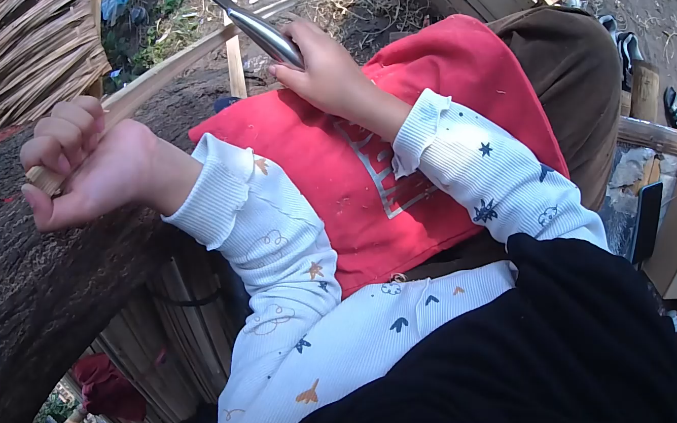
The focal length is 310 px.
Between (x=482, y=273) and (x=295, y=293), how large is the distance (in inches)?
7.60

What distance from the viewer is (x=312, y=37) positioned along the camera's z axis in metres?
0.28

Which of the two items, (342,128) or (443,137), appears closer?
(443,137)

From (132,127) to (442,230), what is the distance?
35.0 cm

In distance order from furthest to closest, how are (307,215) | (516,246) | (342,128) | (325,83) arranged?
(342,128)
(307,215)
(325,83)
(516,246)

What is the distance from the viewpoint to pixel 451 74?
29.1 cm

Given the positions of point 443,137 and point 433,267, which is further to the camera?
point 433,267

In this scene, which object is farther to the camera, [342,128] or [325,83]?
[342,128]

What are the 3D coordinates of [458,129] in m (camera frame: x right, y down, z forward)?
(0.116, -0.078, 0.277)

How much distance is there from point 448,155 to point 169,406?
97.7 centimetres

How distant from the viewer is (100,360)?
680 mm

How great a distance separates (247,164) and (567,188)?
1.025ft

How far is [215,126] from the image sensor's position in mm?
315

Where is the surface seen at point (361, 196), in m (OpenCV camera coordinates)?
(0.025, -0.017, 0.348)

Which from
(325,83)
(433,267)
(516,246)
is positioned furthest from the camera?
(433,267)

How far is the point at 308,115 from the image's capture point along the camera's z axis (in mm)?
353

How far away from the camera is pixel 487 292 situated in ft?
0.85

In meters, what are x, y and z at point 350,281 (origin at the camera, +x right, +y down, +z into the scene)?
(0.016, 0.091, 0.398)

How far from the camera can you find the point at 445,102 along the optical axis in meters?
0.28

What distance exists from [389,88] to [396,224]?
0.17 m

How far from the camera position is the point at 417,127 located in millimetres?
278

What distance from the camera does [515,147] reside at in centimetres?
25.8

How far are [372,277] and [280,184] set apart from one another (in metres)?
0.17
